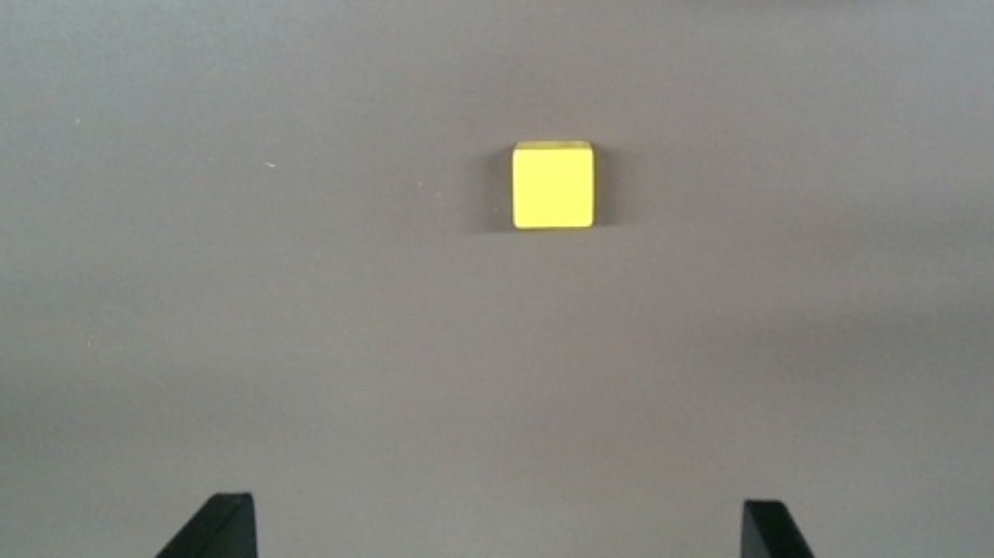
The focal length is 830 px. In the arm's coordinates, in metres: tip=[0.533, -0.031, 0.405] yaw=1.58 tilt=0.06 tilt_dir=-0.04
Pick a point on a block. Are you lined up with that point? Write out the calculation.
Block: at (556, 184)
Going straight down, the gripper lands at: (539, 214)
Error right in the picture ≈ 0.011 m
Error up in the picture ≈ 0.018 m
Picture right, in the arm's axes = (cos(yaw), sin(yaw)) = (cos(1.58), sin(1.58)) = (-0.009, 1.000)
Picture up, in the arm's axes = (-sin(yaw), cos(yaw)) = (-1.000, -0.009)
Move = error right × picture right + error up × picture up = 0.011 × (-0.009, 1.000) + 0.018 × (-1.000, -0.009) = (-0.018, 0.011) m
Goal = tip + move = (0.533, -0.031) + (-0.018, 0.011) = (0.515, -0.020) m
Length of the move = √((-0.018)² + 0.011²) = 0.021 m
Lined up (within 0.02 m)? 0.021 ≥ 0.02, so no
